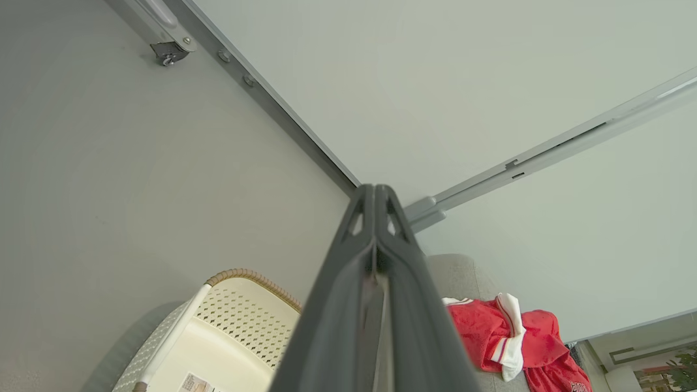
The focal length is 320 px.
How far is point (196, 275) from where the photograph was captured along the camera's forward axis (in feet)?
1.798

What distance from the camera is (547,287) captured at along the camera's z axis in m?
1.148

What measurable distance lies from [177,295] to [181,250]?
75mm

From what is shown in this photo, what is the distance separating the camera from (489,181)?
0.898 m

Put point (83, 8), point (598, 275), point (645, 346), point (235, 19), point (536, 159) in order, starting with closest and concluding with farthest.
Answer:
point (83, 8), point (235, 19), point (536, 159), point (598, 275), point (645, 346)

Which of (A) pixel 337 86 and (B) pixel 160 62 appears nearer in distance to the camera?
(B) pixel 160 62

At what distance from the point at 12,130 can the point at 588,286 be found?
61.34 inches

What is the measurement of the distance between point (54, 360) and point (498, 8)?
2.975 feet

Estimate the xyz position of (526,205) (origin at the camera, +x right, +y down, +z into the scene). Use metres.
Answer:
(0.536, 0.028, 0.932)

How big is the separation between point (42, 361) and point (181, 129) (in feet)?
1.379

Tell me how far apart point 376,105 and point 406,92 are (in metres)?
0.081

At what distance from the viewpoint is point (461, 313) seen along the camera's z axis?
54.3cm

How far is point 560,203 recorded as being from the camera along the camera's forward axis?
90.9 centimetres

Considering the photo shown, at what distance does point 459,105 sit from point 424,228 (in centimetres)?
41.9

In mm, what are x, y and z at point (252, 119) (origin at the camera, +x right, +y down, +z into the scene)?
(-244, -198, 819)

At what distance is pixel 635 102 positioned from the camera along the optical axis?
2.299 ft

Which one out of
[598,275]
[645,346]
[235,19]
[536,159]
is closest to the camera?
[235,19]

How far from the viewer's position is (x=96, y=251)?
455 millimetres

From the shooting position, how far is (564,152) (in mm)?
808

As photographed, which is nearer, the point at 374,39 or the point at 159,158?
the point at 159,158

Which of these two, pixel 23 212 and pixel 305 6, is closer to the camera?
pixel 23 212

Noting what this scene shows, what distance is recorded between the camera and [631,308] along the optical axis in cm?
116.9

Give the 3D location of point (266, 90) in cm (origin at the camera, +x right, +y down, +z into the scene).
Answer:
(-20.9, -27.3, 81.8)
